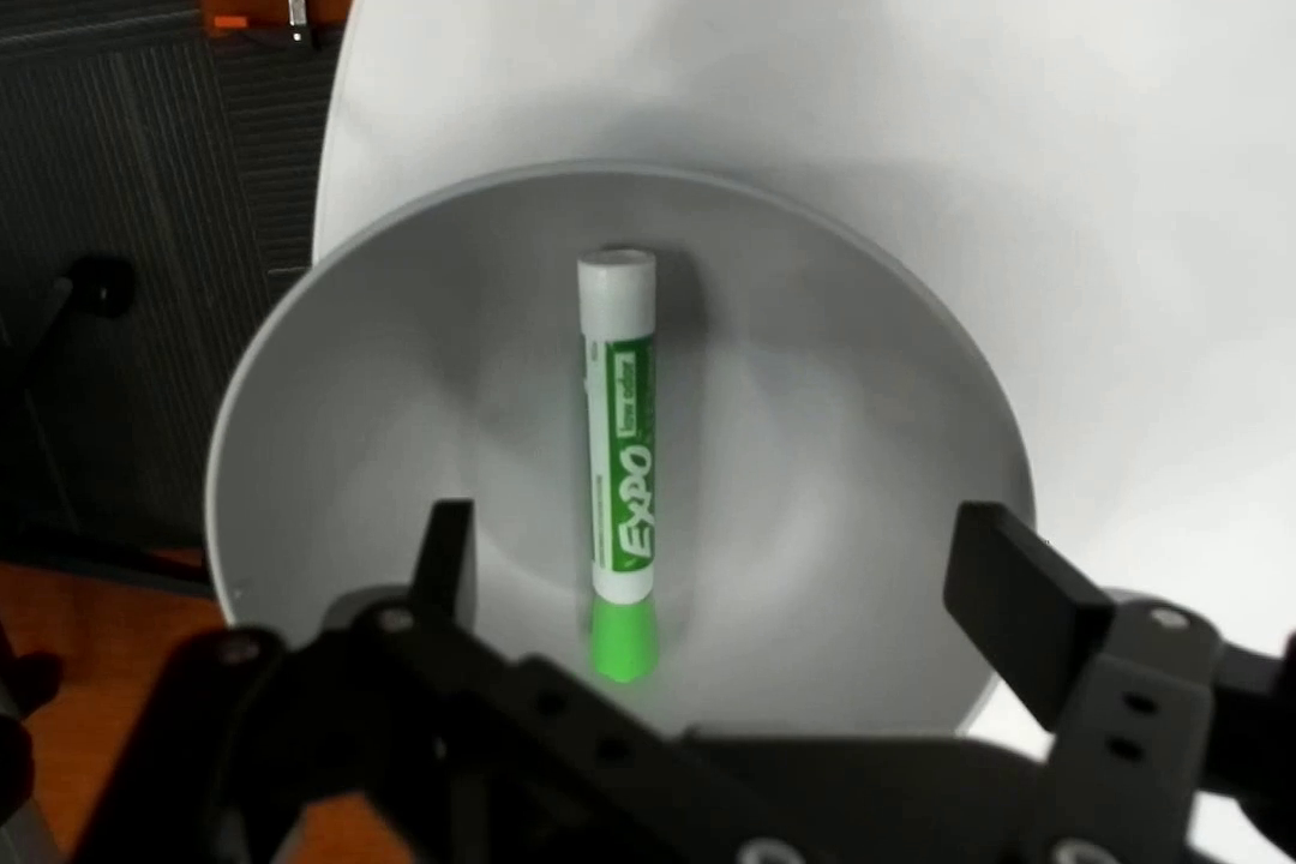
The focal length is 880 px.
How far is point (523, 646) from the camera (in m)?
0.25
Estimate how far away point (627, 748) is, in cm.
8.5
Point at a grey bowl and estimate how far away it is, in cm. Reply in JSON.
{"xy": [826, 421], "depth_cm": 22.6}
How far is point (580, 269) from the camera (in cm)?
20.2
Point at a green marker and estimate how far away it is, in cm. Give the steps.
Pixel: (623, 467)
Opposite edges: (589, 466), (653, 466)
Size in pixels = 653 - 589 = 64 px
True size: about 1.6 cm
Depth = focal length * true size / size in pixels = 880 * 1.6 / 64 = 22.0 cm
